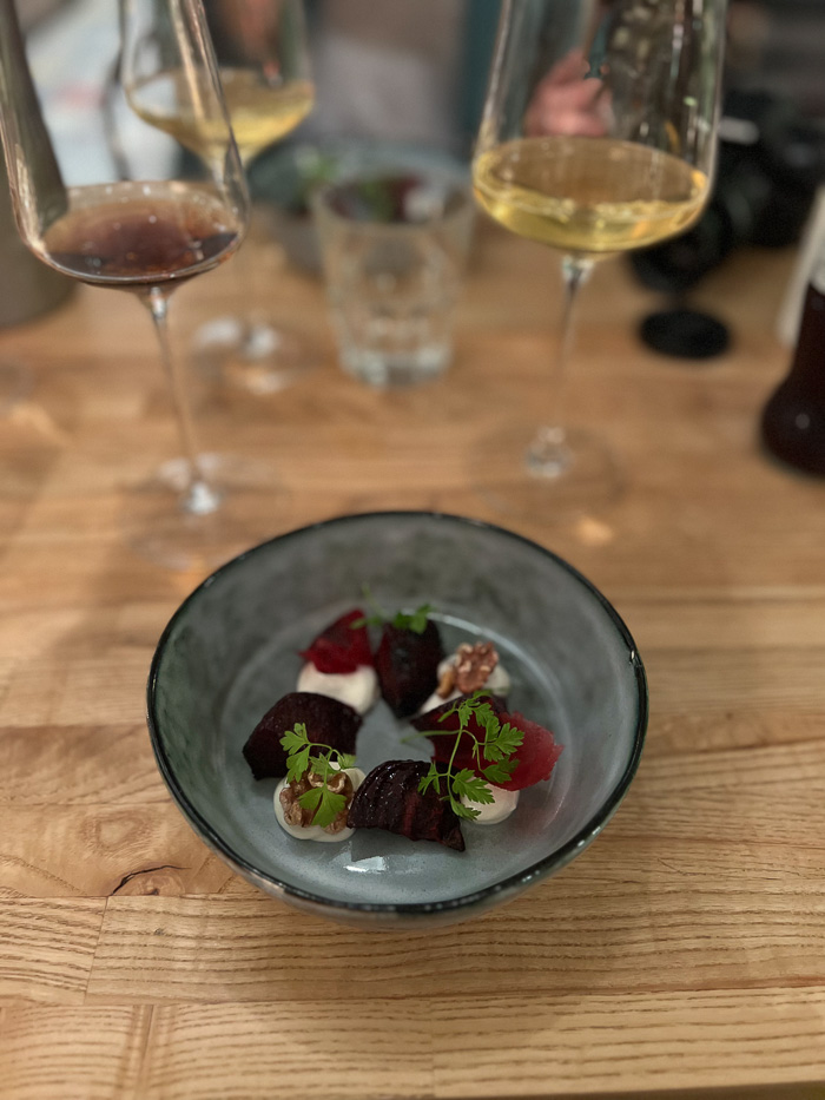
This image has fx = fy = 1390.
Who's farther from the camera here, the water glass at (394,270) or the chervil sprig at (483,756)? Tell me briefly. The water glass, by depth.
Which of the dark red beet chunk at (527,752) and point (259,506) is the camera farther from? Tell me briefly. That's point (259,506).
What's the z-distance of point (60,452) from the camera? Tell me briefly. I'd say 24.9 in.
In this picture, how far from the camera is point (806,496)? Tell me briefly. Maybe 23.9 in.
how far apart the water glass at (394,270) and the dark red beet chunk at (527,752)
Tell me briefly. Approximately 13.2 in.
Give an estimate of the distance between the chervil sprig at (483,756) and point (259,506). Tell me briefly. Roughly 8.1 in in a straight line.
